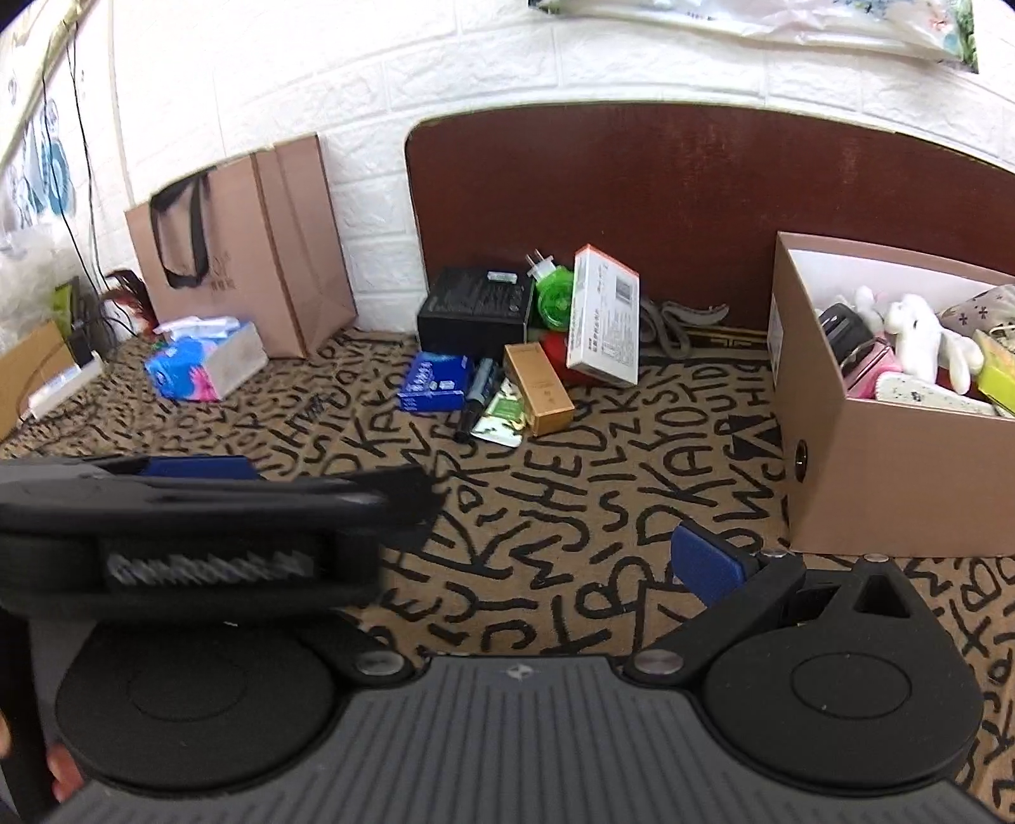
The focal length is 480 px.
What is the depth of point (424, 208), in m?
0.49
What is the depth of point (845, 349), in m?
0.26
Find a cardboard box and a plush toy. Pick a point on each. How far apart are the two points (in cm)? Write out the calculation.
Cardboard box: pixel (526, 364), depth ≈ 38.4 cm
Plush toy: pixel (911, 319), depth ≈ 23.8 cm
Gap across the image ≈ 26.4 cm
Depth gap = 38.4 − 23.8 = 14.6 cm
Total distance = √(gap across the image² + depth gap²) = √(26.4² + 14.6²) = 30.2 cm
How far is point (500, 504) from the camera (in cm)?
30.8
